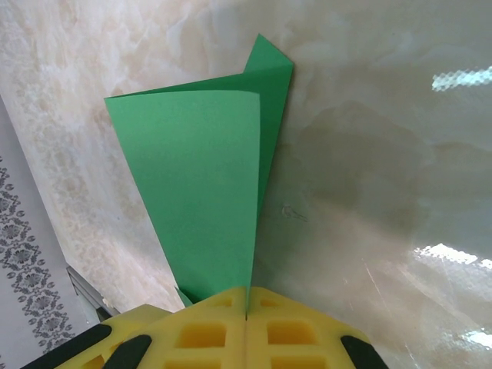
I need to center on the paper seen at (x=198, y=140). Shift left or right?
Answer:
left
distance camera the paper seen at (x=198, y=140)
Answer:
4.3 inches
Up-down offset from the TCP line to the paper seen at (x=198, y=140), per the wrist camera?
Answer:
up by 1.6 inches
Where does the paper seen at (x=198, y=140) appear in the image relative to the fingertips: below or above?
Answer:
above
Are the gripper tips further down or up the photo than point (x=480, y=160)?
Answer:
down
